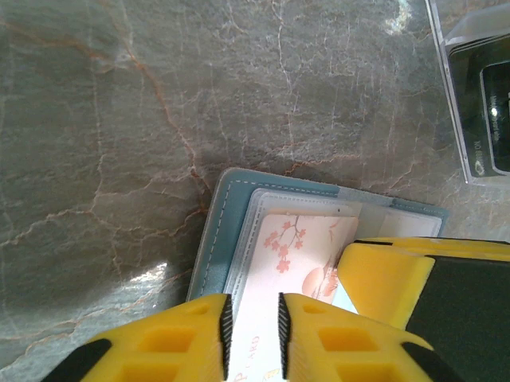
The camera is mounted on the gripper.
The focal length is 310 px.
<question>left/right distance from the fingertips to the pale credit card at (303, 239)</question>
<answer>1.7 centimetres right, more or less.</answer>
<question>In the wrist camera's image, what's the vertical gap between the pale credit card at (303, 239) and the gripper's pointing direction?</question>
<answer>0.6 centimetres up in the tool frame.</answer>
<question>How far forward of the tool tip is the pale credit card at (303, 239), along the tool axis?</question>
<answer>2.7 centimetres in the pointing direction.</answer>
